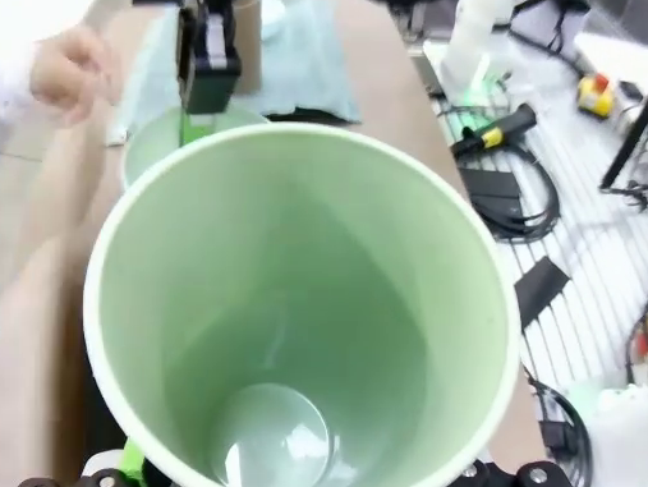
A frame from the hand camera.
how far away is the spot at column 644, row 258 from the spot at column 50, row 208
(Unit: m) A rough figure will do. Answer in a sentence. The segment joining the spot at column 50, row 208 and the spot at column 644, row 258 has a length of 0.97 meters.
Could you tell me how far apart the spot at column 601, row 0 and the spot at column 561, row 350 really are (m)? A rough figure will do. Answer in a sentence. The direct distance between the spot at column 601, row 0 and the spot at column 561, row 350 works out to 3.66 meters.
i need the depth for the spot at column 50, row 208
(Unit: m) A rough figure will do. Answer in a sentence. Looking through the camera, the spot at column 50, row 208 is about 0.56 meters away.
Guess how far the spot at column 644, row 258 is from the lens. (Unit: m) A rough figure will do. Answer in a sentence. The estimated depth of the spot at column 644, row 258 from the camera is 0.70 meters.
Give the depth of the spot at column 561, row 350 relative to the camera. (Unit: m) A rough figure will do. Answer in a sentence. Relative to the camera, the spot at column 561, row 350 sits at a depth of 0.60 meters.
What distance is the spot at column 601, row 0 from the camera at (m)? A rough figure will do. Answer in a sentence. The z-distance from the camera to the spot at column 601, row 0 is 2.91 meters.
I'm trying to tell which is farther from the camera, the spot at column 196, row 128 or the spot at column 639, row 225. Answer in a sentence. Measured from the camera, the farther of the spot at column 196, row 128 and the spot at column 639, row 225 is the spot at column 639, row 225.
